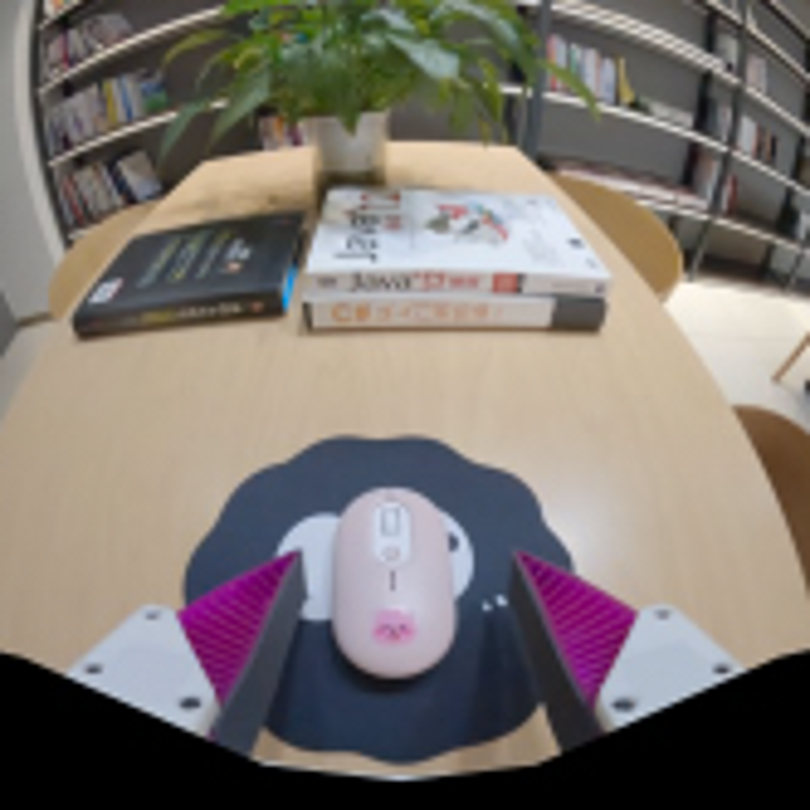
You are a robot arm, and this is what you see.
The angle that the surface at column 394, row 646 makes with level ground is 18 deg.
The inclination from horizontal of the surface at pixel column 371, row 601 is 9 deg.
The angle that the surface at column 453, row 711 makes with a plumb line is 90 deg.
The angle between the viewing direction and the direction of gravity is 41 deg.
